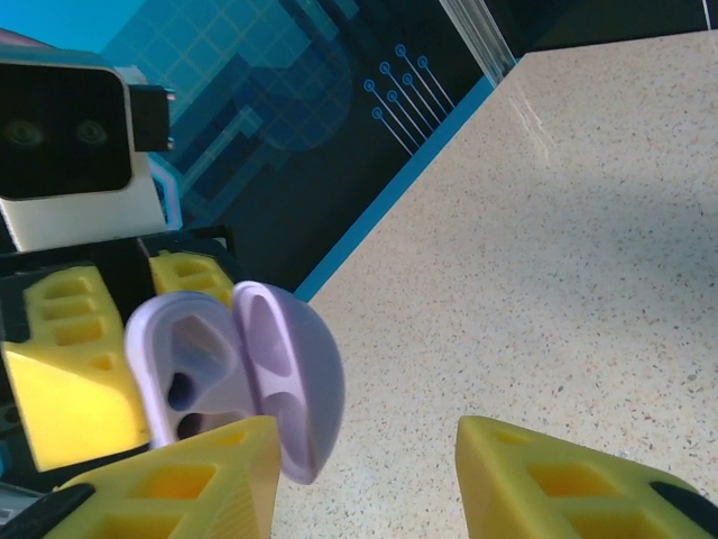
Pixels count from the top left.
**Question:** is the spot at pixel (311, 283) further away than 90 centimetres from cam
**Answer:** no

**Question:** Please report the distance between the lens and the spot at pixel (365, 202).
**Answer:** ~74.6 centimetres

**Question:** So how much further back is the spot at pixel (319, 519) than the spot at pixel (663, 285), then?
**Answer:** ~8.4 centimetres

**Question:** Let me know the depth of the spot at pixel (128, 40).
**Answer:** ~53.8 centimetres

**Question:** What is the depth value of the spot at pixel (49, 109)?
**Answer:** ~13.1 centimetres

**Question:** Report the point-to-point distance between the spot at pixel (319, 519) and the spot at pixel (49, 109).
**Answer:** ~41.0 centimetres

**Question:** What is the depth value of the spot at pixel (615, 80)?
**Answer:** ~51.2 centimetres

